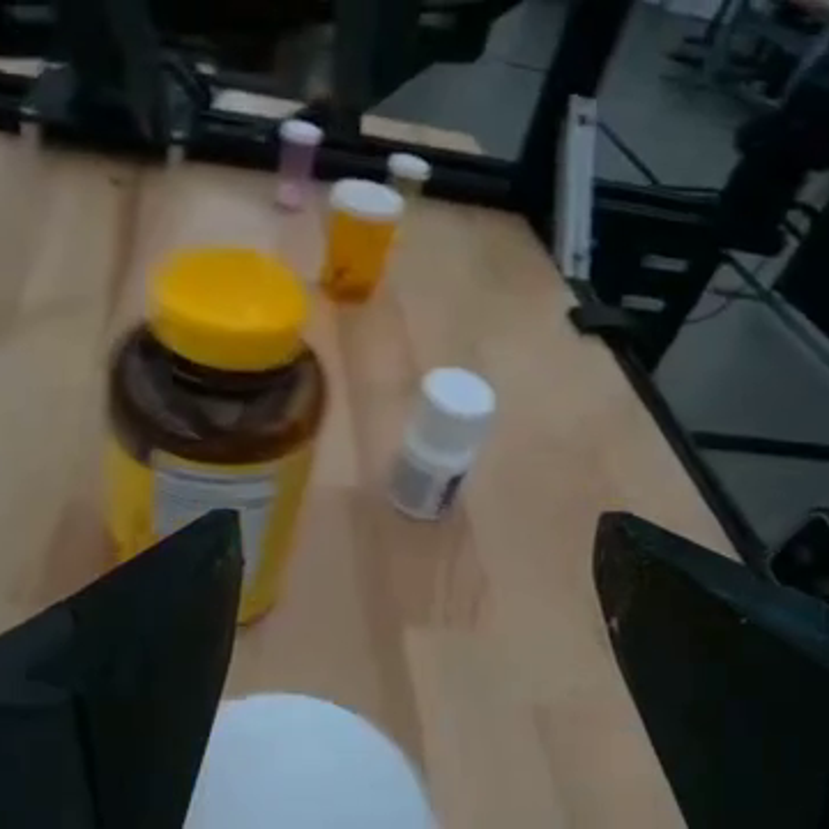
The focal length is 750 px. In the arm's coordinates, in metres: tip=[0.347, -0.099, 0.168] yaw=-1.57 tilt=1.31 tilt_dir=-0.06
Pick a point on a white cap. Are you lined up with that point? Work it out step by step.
White cap: pixel (309, 763)
Where the gripper would land if lowered vertically: (360, 728)
Error right in the picture ≈ -0.008 m
Error up in the picture ≈ -0.007 m
Picture right, in the arm's axes = (cos(yaw), sin(yaw)) = (cos(-1.57), sin(-1.57)) = (0.001, -1.000)
Picture up, in the arm's axes = (-sin(yaw), cos(yaw)) = (1.000, 0.001)
Move = error right × picture right + error up × picture up = -0.008 × (0.001, -1.000) + (-0.007) × (1.000, 0.001) = (-0.007, 0.008) m
Target = tip + move = (0.347, -0.099) + (-0.007, 0.008) = (0.340, -0.091) m
Length of the move = √((-0.007)² + 0.008²) = 0.011 m
Lined up (within 0.02 m)? 0.011 < 0.02, so yes
